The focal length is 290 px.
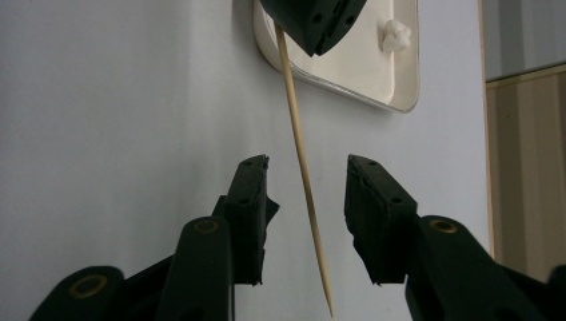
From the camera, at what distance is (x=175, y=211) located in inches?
4.61

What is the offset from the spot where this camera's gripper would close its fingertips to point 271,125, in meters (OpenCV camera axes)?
(-0.014, -0.025, 0.040)

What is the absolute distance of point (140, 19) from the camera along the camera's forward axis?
114 millimetres

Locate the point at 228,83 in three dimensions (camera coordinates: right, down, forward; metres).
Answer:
(-0.025, -0.036, 0.138)

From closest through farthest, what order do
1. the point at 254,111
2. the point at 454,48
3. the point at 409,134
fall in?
the point at 254,111 → the point at 409,134 → the point at 454,48

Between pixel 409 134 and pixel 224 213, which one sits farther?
pixel 409 134

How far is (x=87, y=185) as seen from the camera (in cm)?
9.9

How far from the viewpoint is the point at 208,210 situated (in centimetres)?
12.6

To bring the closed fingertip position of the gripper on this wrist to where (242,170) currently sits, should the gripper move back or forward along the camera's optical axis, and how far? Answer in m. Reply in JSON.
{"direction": "back", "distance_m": 0.027}

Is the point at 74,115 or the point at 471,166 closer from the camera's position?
the point at 74,115

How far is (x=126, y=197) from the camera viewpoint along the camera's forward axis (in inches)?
4.17

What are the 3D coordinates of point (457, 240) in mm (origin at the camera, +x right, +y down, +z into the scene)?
(37, 17, 61)

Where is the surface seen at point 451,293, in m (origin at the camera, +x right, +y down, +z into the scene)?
(0.029, 0.022, 0.049)

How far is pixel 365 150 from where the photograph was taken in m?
0.21

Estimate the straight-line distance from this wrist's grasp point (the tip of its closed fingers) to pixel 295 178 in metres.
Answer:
0.05

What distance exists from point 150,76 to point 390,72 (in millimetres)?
183

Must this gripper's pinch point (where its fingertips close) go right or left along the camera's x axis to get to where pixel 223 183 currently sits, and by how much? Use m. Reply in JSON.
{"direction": "left", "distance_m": 0.035}

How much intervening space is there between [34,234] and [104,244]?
2.0 centimetres

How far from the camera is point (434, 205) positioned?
0.27 m

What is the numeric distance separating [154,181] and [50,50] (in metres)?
0.06

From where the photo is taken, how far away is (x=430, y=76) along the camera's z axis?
28.3 cm

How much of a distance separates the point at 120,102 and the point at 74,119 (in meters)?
0.02

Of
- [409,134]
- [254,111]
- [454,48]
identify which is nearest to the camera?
[254,111]

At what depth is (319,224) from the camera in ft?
0.56

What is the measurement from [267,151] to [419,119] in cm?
17.6

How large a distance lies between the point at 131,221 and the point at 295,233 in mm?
83

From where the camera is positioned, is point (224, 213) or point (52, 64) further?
point (52, 64)
